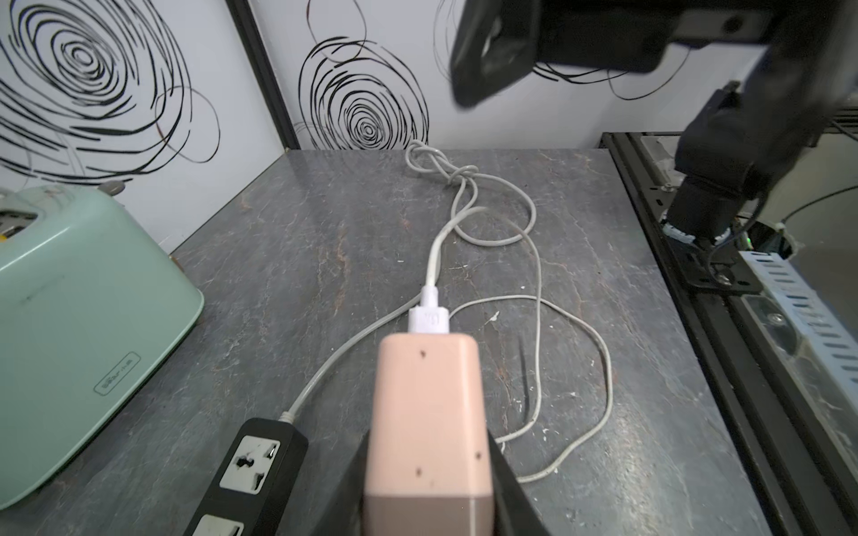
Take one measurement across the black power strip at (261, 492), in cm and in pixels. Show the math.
True span: about 5.7 cm
Opposite edges: (218, 469), (285, 505)
Span in the image = sqrt((285 - 218)^2 + (505 - 469)^2) = 76 px
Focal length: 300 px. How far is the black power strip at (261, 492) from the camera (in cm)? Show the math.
Distance from the camera = focal length * true span / span in the image = 300 * 5.7 / 76 = 22.5 cm
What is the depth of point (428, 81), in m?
0.623
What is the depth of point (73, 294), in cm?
25.1
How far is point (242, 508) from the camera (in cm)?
21.0
